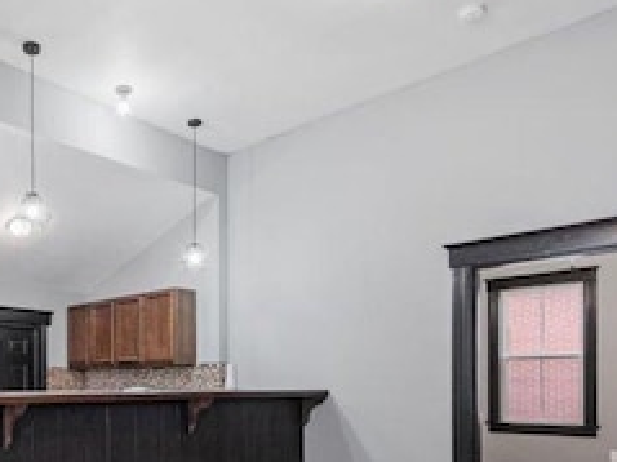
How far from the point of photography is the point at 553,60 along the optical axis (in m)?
4.58

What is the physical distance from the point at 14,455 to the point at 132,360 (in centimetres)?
341

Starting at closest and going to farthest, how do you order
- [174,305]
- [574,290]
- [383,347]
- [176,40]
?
[176,40] → [383,347] → [174,305] → [574,290]

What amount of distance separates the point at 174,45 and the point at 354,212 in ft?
6.02

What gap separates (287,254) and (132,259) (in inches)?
76.9

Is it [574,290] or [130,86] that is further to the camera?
[574,290]

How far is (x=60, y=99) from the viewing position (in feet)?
14.7

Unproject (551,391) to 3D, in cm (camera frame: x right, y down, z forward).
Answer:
(261, 193, 811)

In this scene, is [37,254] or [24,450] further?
[37,254]

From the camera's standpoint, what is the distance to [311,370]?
5045mm

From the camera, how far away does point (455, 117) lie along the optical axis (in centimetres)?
484

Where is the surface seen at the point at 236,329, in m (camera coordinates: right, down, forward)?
(-0.67, 0.87, 5.54)

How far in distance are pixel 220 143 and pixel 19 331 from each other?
304 cm

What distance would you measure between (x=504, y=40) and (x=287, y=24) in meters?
1.37

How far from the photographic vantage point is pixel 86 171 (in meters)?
4.95

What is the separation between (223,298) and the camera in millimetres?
5653

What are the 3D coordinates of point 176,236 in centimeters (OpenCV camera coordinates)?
(-132, 5, 612)

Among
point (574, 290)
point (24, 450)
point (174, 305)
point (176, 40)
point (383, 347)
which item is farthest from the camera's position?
point (574, 290)

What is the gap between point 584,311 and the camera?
8094 millimetres

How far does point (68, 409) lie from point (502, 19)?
3.31 metres

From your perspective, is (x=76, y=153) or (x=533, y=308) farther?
(x=533, y=308)

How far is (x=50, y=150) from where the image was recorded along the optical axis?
178 inches

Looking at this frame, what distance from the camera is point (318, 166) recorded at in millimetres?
5353
